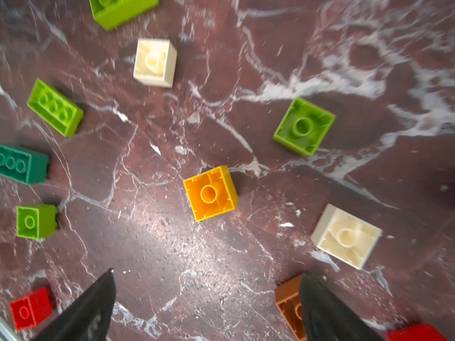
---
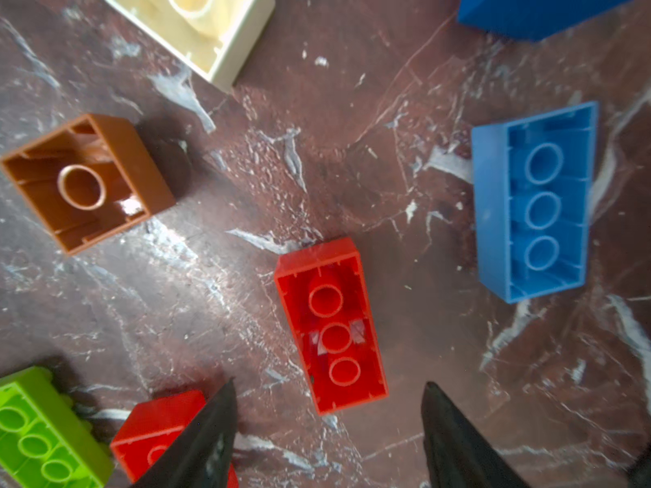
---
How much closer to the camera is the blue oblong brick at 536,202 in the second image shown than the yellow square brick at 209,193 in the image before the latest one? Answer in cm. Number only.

5.3

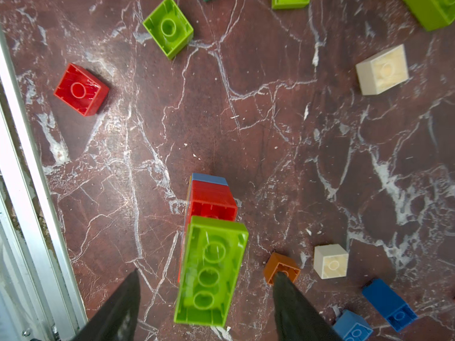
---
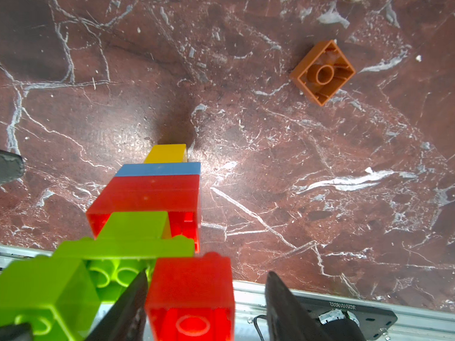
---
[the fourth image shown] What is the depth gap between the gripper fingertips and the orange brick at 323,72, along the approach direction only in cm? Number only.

11.1

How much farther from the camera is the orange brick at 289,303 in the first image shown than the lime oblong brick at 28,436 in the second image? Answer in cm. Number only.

3.8

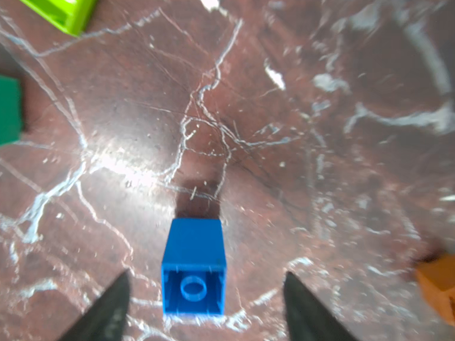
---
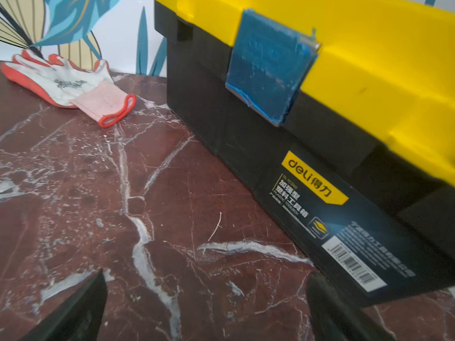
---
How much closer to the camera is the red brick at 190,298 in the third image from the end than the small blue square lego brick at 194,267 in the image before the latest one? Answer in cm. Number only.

2.4

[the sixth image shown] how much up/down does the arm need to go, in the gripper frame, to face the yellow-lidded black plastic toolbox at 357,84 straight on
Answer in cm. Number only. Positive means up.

+7.7

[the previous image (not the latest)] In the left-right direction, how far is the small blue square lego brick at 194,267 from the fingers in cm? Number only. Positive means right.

-0.6

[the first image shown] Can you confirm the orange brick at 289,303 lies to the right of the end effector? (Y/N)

Y

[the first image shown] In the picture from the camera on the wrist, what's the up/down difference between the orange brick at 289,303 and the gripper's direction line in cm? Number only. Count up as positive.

-7.7

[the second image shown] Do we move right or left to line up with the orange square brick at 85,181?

left

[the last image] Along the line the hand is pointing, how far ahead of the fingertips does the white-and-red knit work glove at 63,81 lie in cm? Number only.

26.1

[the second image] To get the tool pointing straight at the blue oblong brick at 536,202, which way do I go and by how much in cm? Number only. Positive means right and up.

(+7.9, +5.3)

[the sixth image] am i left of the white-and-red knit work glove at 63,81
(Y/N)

N

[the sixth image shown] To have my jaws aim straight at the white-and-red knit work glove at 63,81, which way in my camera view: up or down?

up

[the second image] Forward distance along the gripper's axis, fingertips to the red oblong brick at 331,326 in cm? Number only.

2.0

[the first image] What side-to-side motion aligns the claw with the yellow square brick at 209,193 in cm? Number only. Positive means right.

+0.2

